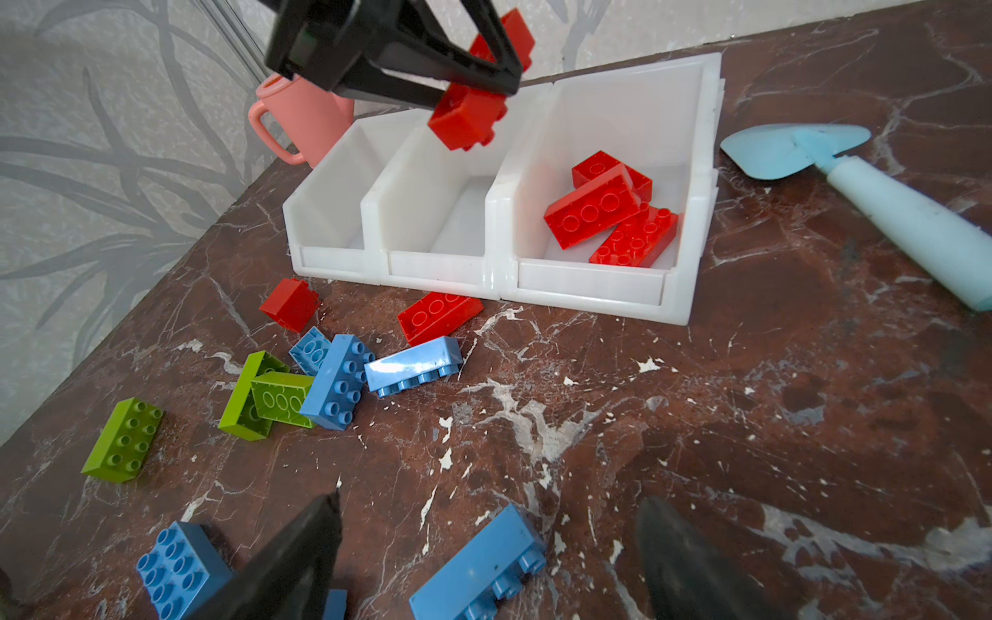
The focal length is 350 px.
> If the red lego @ x=439, y=313 and the green brick @ x=115, y=461 traded places, would the green brick @ x=115, y=461 then be on the left or right of the red lego @ x=439, y=313 in the photo?
right
> If this photo were mirrored left to right, would the studs-up blue lego @ x=184, y=571 end up on the right half?
yes
> Scrolling through this picture from its lower end, which of the green brick @ x=115, y=461 or the red lego @ x=439, y=313 do you come across first?
the green brick
> Pulling the studs-up blue lego @ x=184, y=571 to centre it in the picture: is the leading edge its left or right side?
right
> If the image were flipped so that up becomes down, which side of the red lego @ x=439, y=313 would the green brick @ x=115, y=461 be on, left or right?
left
